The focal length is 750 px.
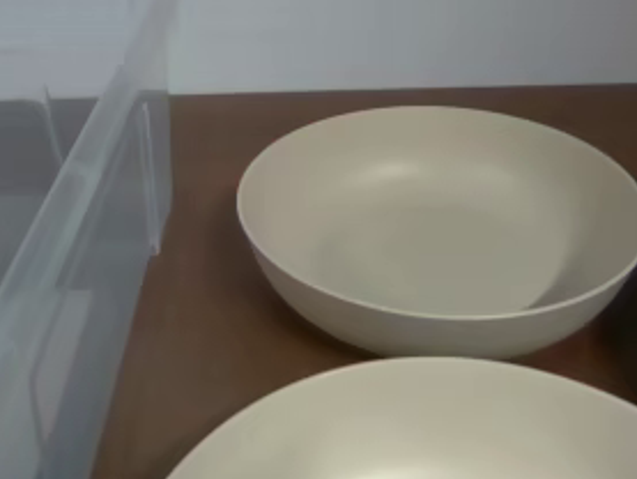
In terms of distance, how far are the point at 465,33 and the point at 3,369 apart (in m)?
0.51

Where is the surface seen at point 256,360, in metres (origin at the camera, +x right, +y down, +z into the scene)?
(-0.030, 0.056, 0.357)

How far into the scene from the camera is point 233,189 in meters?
0.49

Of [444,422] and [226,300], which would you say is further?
[226,300]

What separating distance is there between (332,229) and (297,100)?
20.2cm

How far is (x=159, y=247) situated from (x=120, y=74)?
151 mm

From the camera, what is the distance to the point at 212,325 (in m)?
0.38

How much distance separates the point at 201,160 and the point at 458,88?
230mm

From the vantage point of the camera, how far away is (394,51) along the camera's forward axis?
1.977ft

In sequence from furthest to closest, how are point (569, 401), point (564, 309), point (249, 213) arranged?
1. point (249, 213)
2. point (564, 309)
3. point (569, 401)

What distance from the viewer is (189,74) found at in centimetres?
61.1

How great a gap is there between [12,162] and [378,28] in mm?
299

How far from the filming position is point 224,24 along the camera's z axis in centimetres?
58.7

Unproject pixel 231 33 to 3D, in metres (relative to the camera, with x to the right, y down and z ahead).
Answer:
(-0.071, -0.167, 0.591)

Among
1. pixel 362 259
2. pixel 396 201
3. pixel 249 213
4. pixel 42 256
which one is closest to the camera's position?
pixel 42 256

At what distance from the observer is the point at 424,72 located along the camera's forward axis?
0.61 m

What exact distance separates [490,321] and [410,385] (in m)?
0.04

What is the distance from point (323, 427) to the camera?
0.916 ft

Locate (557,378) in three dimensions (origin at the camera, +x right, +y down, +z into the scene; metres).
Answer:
(0.084, 0.049, 0.276)

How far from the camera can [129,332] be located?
371mm

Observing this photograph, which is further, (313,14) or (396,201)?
(313,14)

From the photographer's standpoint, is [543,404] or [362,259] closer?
[543,404]

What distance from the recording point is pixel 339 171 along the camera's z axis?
0.45 meters
